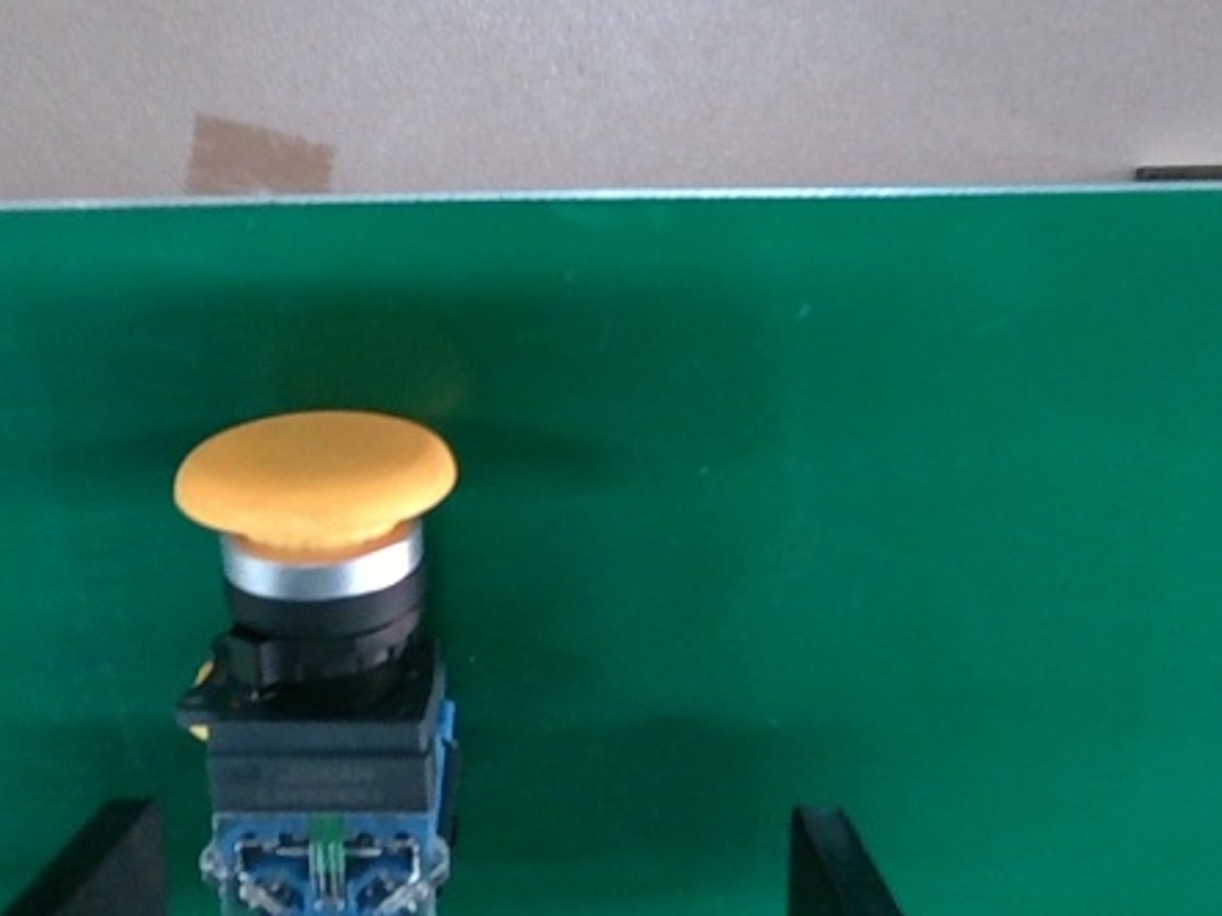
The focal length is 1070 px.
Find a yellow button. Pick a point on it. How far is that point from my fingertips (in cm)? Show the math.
Where the fingertips would meet: at (485, 834), depth ≈ 16.4 cm
Yellow button: at (318, 484), depth ≈ 14.8 cm
Ahead = object depth − fingertip depth = 14.8 − 16.4 = -1.6 cm
Right of the fingertips ≈ -2.2 cm
Down from the fingertips ≈ -5.4 cm
Distance = √(ahead² + right² + down²) = √((-1.6)² + (-2.2)² + (-5.4)²) = 6.0 cm
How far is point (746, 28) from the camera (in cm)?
22.0
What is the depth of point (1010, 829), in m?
0.189
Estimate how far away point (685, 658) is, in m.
0.179
